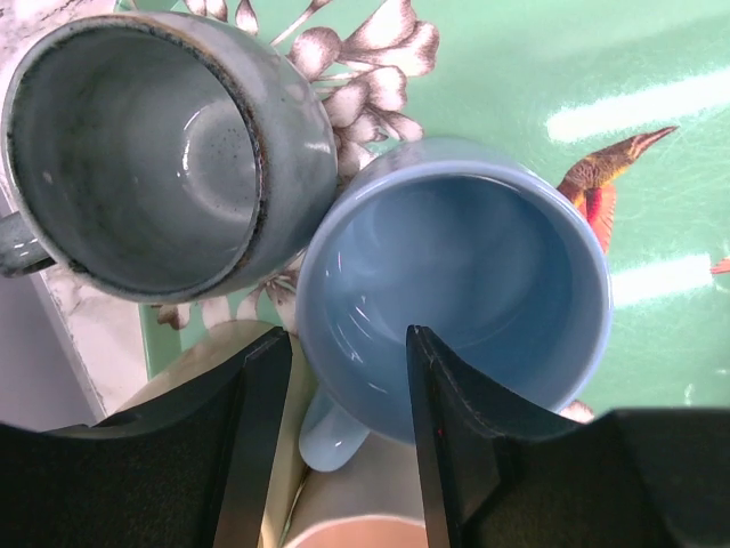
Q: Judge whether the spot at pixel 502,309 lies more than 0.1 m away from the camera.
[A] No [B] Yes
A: [B] Yes
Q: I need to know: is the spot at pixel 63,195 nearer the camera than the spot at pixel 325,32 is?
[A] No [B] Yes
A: [B] Yes
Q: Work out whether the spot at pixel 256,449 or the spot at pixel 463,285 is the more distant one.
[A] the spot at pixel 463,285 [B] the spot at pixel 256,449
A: [A] the spot at pixel 463,285
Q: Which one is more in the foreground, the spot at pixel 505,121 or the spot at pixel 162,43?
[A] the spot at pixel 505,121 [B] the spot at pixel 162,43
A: [B] the spot at pixel 162,43
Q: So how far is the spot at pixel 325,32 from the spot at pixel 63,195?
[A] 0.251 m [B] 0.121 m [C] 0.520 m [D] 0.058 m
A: [B] 0.121 m
